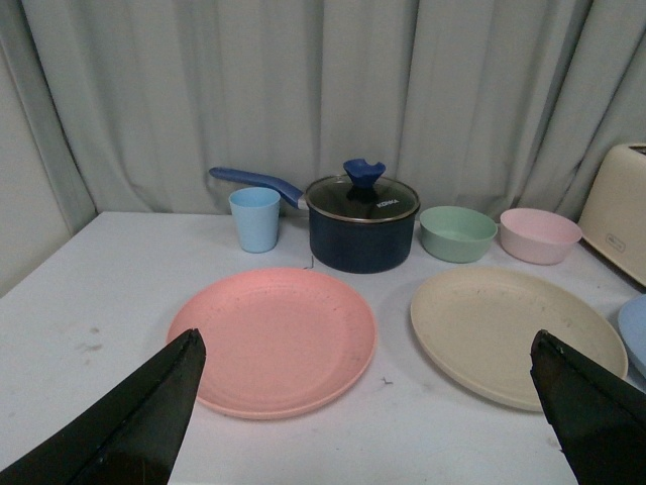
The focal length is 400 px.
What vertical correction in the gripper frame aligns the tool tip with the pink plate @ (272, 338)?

The up/down move of the end effector in its own frame that lines it up with the pink plate @ (272, 338) is 24.9 cm down.

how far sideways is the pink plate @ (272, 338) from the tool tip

That's 6.6 cm left.

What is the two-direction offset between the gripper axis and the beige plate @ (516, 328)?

The gripper should go 22.1 cm right and 25.1 cm down.

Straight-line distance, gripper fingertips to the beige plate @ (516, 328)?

Something like 44.0 cm.

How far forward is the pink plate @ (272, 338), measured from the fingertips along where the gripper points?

26.9 cm.

